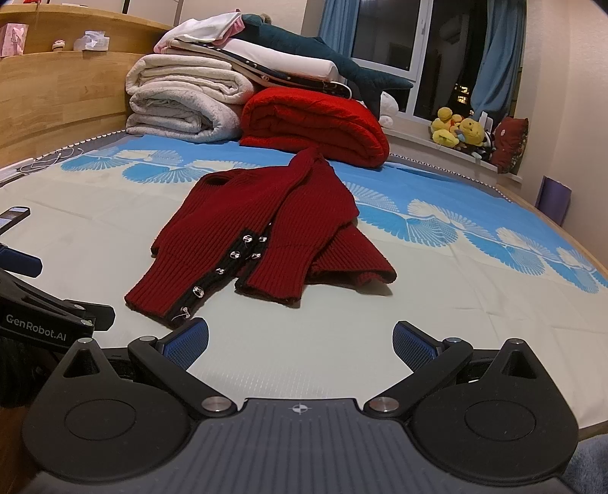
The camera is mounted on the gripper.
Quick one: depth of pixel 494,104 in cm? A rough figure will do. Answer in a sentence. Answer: I'd say 155 centimetres.
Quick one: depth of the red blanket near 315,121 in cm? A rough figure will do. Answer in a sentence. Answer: I'd say 98 centimetres.
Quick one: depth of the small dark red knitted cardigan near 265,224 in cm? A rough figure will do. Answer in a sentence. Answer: I'd say 39 centimetres.
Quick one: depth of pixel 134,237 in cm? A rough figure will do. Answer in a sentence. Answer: I'd say 38 centimetres.
